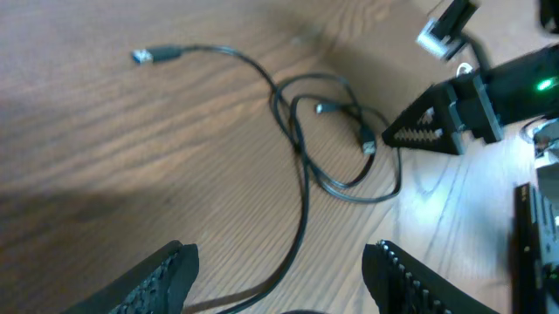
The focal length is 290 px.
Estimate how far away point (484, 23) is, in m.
0.691
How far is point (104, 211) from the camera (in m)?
0.181
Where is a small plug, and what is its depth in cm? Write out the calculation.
Pixel: (158, 53)
Edge pixels: (132, 58), (181, 50)
Apparent size = √((181 - 132)² + (58 - 50)²) = 50 px
Actual size ≈ 4.6 cm
Depth = focal length × actual size / apparent size = 290 × 4.6 / 50 = 26.7 cm
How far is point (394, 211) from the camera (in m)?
0.315
